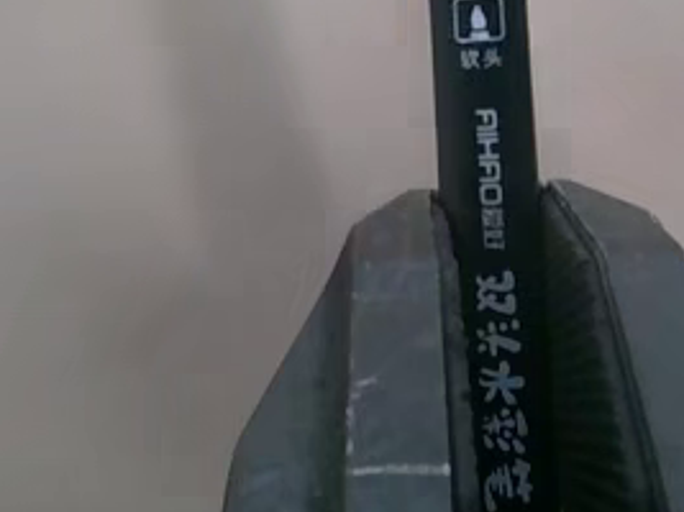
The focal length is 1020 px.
Find the distance between the spot at pixel 203,267 and the camera. (Unit: inches) Leave out the unit.
Answer:
4.5
Work out which of the blue-ended pen at 485,144 and the spot at pixel 254,451 is closer to the camera.
Answer:
spot at pixel 254,451
the spot at pixel 154,346 vs the spot at pixel 362,398, which is further away
Answer:
spot at pixel 154,346
Let me know the depth of the spot at pixel 641,257. (Unit: inches) Leave out the unit.
Answer:
3.1
depth of the spot at pixel 57,111 relative to the spot at pixel 324,326, how much more
(Unit: inches) Leave out the unit.
Answer:
1.9
how far apart the spot at pixel 57,111 and the blue-ended pen at 485,144
(Unit: inches) Leave out the unit.
Answer:
2.3
